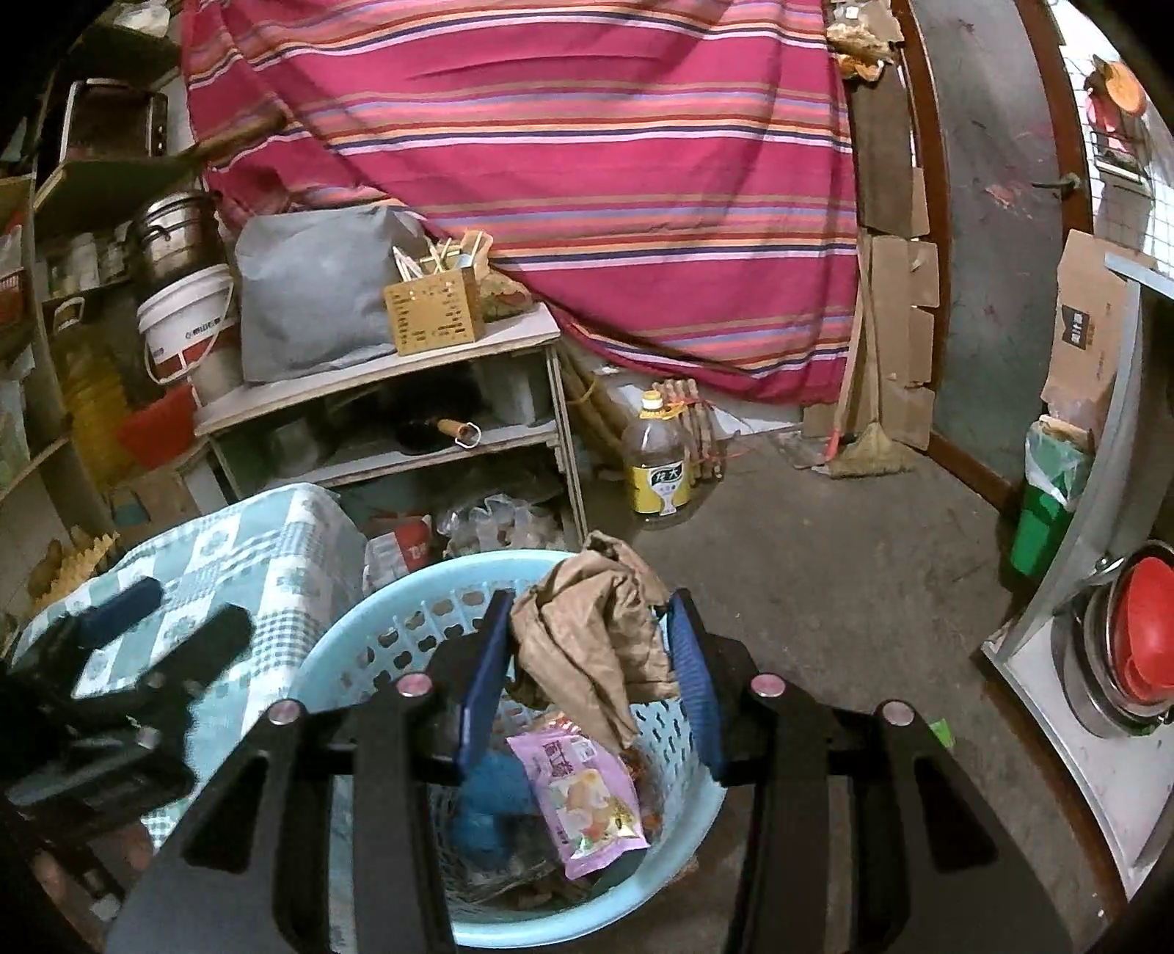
I'm wondering whether the oil bottle at (658, 465) is less wide than 83 mm. Answer: no
Okay, the basket at (393, 630) versus the oil bottle at (658, 465): which one's closer to the camera? Tell me briefly. Answer: The basket is nearer the lens.
Can you tell how far the pink wrapper at (585, 793) is from the camera? Report lengths in millimeters. Tell me briefly. Answer: Maybe 252 mm.
Please, the length of the oil bottle at (658, 465)? Report lengths in millimeters. Tell me briefly. Answer: Best guess, 313 mm.
